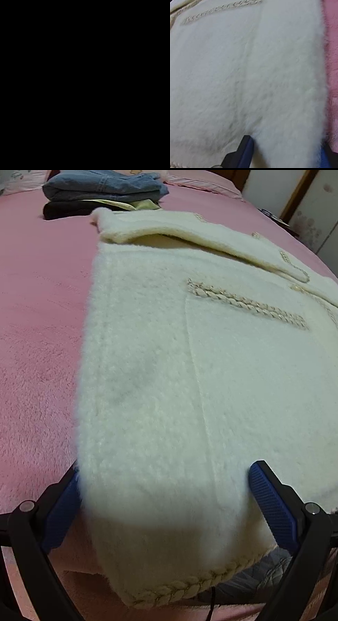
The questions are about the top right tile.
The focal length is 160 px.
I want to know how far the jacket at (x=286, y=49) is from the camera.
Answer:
4.6in
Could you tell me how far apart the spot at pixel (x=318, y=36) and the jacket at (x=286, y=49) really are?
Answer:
1.1in
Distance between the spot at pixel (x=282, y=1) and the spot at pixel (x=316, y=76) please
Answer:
3.9in
